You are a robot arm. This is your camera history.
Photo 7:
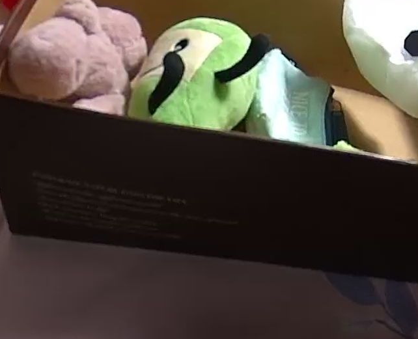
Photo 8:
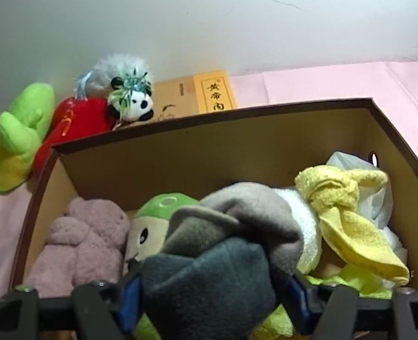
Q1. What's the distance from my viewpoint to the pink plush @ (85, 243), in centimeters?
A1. The pink plush @ (85, 243) appears at a camera distance of 27.3 centimetres.

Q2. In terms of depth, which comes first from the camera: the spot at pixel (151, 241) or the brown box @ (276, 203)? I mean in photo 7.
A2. Between the spot at pixel (151, 241) and the brown box @ (276, 203), the one closer to the camera is the brown box @ (276, 203).

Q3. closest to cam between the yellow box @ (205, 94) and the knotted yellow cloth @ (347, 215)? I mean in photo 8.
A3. Of the yellow box @ (205, 94) and the knotted yellow cloth @ (347, 215), the camera is closer to the knotted yellow cloth.

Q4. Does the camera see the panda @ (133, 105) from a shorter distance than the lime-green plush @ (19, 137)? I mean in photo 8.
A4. nope

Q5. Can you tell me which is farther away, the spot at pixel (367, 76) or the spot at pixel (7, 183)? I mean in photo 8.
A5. When the spot at pixel (367, 76) and the spot at pixel (7, 183) are compared by camera distance, the farther is the spot at pixel (367, 76).

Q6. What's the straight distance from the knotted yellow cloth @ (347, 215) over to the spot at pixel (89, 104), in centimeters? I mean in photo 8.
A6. Between the knotted yellow cloth @ (347, 215) and the spot at pixel (89, 104), the distance is 38.7 centimetres.

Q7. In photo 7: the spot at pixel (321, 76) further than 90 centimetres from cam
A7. nope

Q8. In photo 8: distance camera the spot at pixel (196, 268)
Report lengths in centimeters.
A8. In camera coordinates, the spot at pixel (196, 268) has a depth of 10.8 centimetres.

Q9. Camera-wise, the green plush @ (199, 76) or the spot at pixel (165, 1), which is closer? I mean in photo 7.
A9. Comparing the green plush @ (199, 76) with the spot at pixel (165, 1), the nearer to the camera is the green plush @ (199, 76).

